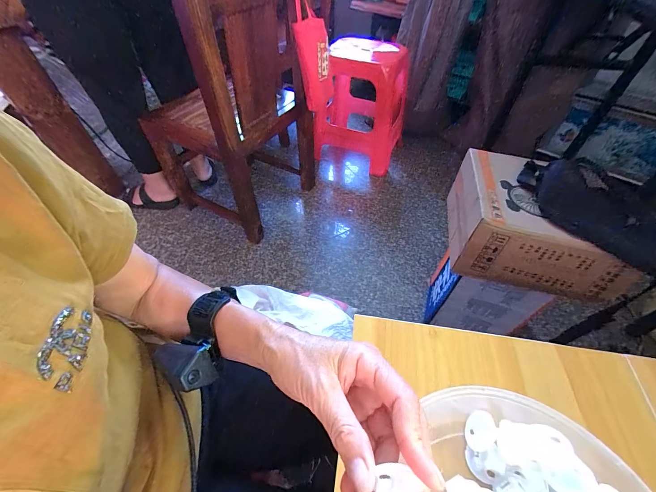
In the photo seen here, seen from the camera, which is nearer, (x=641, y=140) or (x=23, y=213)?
(x=23, y=213)

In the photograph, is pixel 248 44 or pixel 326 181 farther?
pixel 326 181

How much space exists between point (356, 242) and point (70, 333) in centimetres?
97.1

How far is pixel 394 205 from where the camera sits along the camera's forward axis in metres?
1.224

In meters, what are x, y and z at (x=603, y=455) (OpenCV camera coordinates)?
(0.214, 0.164, 0.223)

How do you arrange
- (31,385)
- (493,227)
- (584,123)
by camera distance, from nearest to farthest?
(31,385), (493,227), (584,123)

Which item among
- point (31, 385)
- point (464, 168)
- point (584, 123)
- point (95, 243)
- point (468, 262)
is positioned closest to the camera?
point (31, 385)

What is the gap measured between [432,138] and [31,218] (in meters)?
1.589

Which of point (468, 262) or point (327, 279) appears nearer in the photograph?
point (468, 262)

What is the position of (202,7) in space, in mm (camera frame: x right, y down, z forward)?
(-246, -468, 562)

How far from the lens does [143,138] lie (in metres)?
0.983

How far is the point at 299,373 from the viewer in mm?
204

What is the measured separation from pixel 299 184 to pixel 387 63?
58.8 cm

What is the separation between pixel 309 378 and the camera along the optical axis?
0.200 meters

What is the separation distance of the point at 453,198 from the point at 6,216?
2.550ft

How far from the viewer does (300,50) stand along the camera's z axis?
0.813 m

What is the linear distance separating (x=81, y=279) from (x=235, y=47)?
2.380 ft

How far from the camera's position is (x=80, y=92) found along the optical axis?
0.878m

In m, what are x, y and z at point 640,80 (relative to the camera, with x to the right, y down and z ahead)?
(1.024, -0.542, 0.939)

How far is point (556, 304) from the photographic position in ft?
2.104

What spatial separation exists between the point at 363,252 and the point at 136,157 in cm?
90.8

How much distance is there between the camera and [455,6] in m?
1.129

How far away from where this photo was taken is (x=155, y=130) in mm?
938
